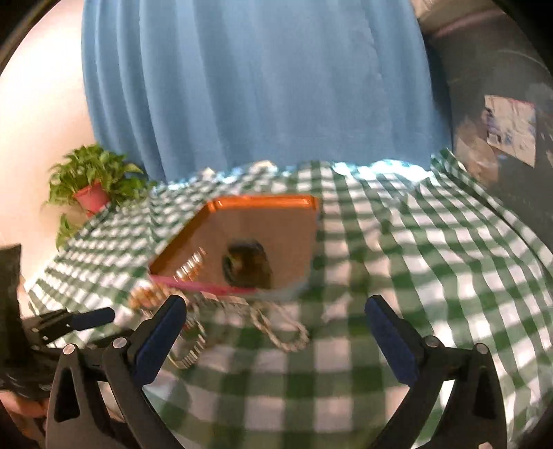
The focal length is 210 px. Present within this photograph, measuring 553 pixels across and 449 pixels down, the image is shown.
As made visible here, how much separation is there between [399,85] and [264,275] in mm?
538

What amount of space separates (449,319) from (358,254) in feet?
0.475

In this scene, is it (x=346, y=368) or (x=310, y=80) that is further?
(x=310, y=80)

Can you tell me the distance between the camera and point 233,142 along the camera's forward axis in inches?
23.49

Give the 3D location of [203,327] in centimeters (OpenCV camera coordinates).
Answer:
(-8.0, 10.3, 21.0)

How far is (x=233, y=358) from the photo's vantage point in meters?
0.176

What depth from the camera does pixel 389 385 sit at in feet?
0.396

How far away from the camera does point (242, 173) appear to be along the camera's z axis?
65.4 cm

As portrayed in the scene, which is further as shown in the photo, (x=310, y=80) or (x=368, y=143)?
(x=368, y=143)

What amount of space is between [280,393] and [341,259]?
0.587 feet

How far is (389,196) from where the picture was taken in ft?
1.272

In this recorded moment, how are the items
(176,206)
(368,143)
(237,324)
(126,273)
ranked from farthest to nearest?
(176,206) → (368,143) → (126,273) → (237,324)

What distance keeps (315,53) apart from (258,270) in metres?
0.504

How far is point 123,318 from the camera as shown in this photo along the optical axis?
0.225 m

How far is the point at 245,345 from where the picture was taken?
0.187 m

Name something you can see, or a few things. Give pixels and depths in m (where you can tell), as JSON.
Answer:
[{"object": "silver chain", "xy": [280, 332]}, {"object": "tray", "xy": [263, 202], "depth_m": 0.439}, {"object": "blue curtain", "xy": [259, 86], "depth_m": 0.478}]

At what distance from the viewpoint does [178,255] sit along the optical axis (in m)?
0.337

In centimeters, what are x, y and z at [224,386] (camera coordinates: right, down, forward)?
(-4.5, 13.6, 15.1)
